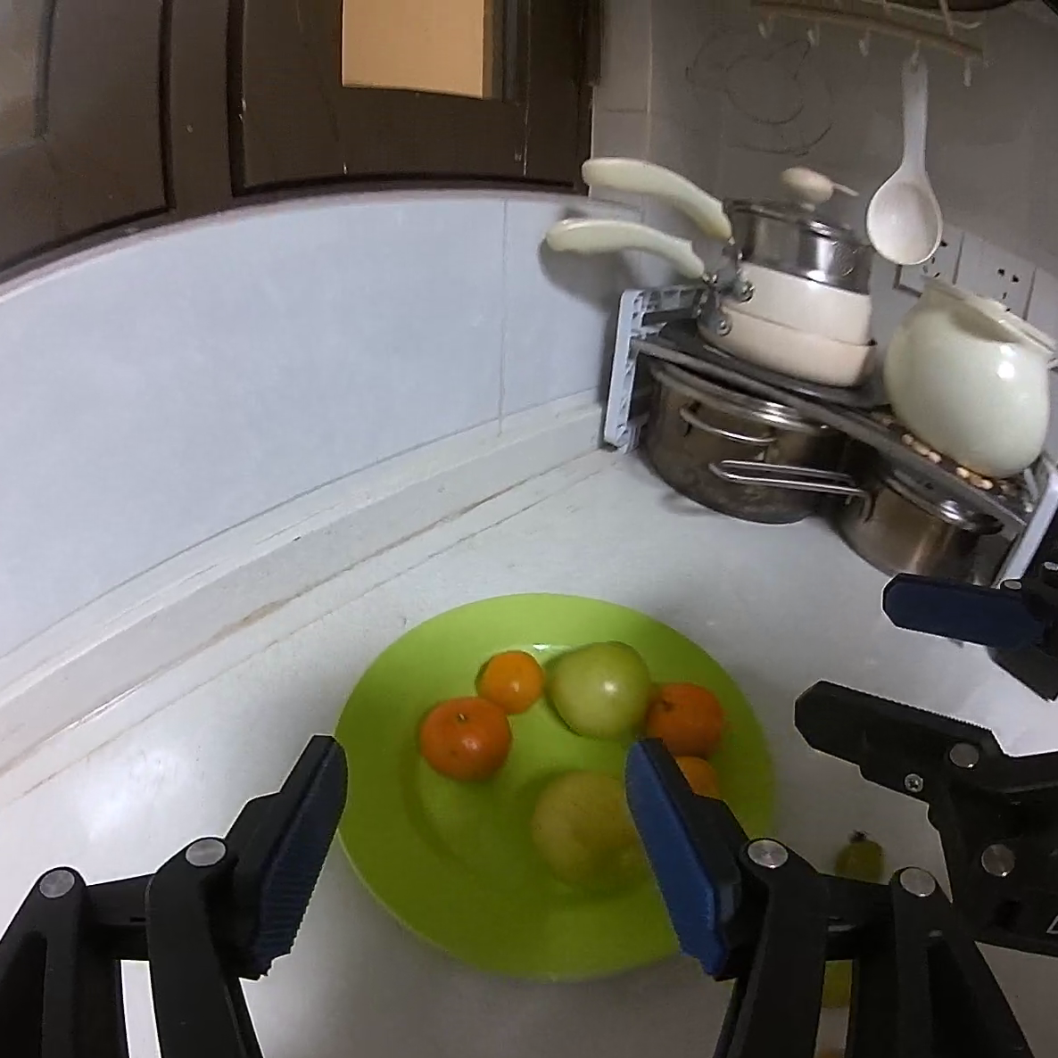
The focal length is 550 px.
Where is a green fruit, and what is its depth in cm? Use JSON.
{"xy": [599, 690], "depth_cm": 25.4}
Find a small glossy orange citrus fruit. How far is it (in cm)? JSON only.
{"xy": [509, 678], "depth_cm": 27.6}
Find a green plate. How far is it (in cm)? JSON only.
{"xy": [445, 851], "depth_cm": 23.0}
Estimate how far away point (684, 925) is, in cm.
7.3
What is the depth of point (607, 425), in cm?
50.2
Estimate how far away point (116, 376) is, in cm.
21.7
